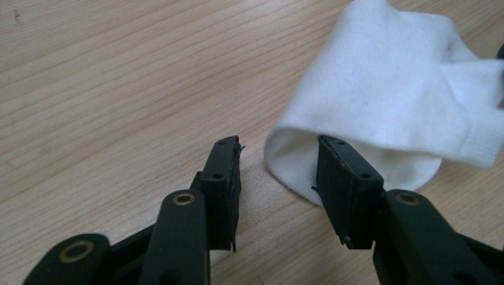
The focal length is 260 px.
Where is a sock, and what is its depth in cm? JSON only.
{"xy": [399, 93], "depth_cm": 10.4}
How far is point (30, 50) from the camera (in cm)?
14.9
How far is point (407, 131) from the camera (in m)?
0.10
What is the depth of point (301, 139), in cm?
9.3
